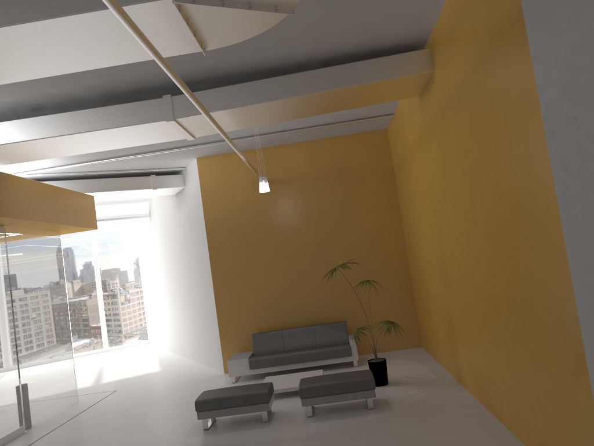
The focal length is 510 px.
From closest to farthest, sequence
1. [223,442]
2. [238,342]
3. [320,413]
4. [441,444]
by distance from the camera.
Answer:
[441,444], [223,442], [320,413], [238,342]

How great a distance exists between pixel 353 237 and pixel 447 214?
4.01 metres

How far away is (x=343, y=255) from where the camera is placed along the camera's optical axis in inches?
414

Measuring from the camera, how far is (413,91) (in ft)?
22.8

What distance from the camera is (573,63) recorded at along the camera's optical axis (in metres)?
3.31

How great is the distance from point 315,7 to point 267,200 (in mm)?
5903

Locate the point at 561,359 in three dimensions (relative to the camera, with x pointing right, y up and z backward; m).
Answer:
(1.96, -1.01, -3.81)

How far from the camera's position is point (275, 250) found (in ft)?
34.8

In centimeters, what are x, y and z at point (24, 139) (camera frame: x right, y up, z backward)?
(-345, 105, -651)

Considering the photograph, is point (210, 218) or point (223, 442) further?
point (210, 218)

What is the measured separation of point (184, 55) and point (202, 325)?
7.28 m

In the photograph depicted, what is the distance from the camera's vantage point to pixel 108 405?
9.14 m

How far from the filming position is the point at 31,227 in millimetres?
8984

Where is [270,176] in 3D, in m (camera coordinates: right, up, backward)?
(-0.56, 0.97, -10.72)

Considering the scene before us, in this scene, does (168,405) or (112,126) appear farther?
(168,405)

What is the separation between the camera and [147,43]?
12.3ft

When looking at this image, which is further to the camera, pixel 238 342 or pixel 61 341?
pixel 238 342

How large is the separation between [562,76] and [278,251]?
7.69 metres

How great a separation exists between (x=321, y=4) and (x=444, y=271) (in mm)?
4043

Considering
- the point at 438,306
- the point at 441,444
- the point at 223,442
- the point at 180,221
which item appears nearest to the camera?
the point at 441,444

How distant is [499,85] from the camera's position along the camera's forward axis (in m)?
4.23

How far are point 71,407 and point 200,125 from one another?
19.9 feet

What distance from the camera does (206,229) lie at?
10731 millimetres
